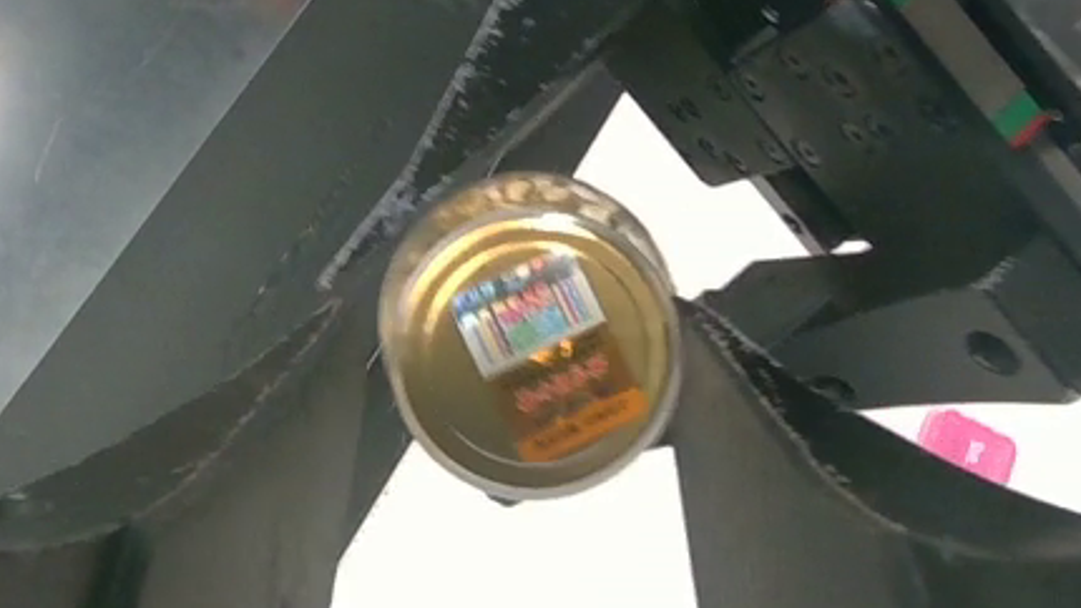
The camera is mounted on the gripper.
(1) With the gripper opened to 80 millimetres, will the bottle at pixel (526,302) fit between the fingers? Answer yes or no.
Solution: Yes.
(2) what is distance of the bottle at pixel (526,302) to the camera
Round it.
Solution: Close to 13 centimetres.
